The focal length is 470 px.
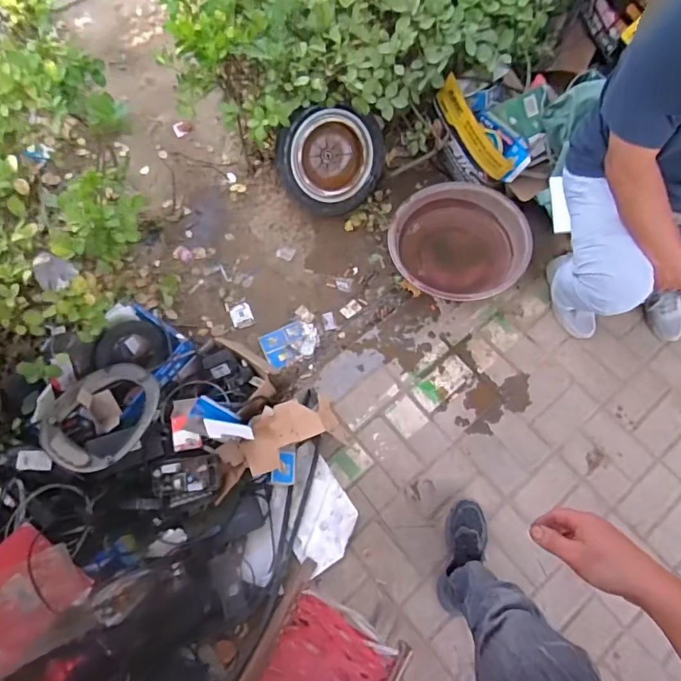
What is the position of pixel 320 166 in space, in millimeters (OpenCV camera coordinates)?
(-61, -528, 1413)

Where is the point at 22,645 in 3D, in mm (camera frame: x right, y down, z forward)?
(-689, 662, 1010)

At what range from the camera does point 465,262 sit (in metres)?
1.40

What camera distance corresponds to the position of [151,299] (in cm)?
138.8

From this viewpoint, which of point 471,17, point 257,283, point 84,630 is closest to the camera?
point 84,630

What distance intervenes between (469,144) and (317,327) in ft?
2.19

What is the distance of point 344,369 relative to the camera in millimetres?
1340

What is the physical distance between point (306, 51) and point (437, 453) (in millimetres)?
1068

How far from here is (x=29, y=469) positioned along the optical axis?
1.10 metres

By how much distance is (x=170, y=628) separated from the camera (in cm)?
109.5

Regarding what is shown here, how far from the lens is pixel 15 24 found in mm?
1282

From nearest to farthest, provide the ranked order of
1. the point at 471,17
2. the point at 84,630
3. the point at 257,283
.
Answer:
the point at 84,630, the point at 471,17, the point at 257,283

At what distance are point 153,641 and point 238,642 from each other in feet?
0.64

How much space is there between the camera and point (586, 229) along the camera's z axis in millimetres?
1009

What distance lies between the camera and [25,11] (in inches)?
50.40

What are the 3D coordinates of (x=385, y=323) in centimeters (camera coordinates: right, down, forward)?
(13.3, -5.1, 138.7)

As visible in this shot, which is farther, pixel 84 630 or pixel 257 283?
pixel 257 283

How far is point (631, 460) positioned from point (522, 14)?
3.871 feet

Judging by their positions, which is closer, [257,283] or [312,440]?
[312,440]

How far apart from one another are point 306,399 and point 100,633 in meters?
0.71

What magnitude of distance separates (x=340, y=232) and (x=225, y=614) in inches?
43.24

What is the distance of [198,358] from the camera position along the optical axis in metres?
1.24

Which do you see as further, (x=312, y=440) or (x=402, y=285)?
(x=402, y=285)
